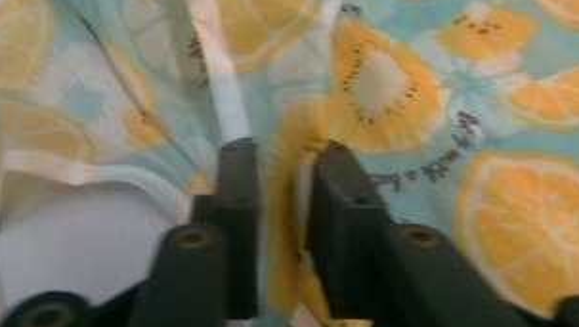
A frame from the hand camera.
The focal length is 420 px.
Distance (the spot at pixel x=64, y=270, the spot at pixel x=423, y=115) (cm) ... 11.2
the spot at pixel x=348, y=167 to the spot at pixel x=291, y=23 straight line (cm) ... 5.3
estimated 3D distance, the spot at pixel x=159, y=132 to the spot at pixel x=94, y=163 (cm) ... 2.0
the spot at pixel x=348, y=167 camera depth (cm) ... 9.1
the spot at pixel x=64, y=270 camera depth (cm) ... 11.9
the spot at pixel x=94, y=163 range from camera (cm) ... 11.3
